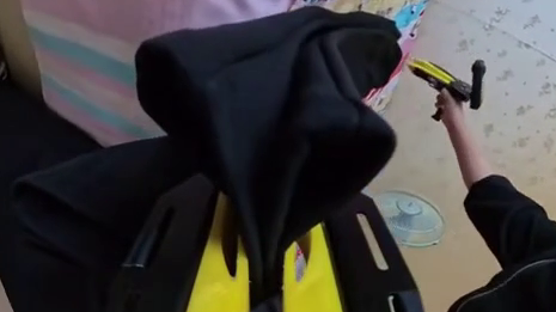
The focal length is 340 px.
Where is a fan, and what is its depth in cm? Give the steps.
Position in the image: (413, 224)
Opposite edges: (398, 190), (428, 245)
Apparent span = sqrt((428 - 398)**2 + (245 - 190)**2) = 63 px
Actual span ~ 35.1 cm
Distance from the camera = focal length * actual span / apparent span = 340 * 35.1 / 63 = 189.4 cm
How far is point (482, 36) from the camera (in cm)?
149.1
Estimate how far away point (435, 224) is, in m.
1.73
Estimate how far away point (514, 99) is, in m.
1.55
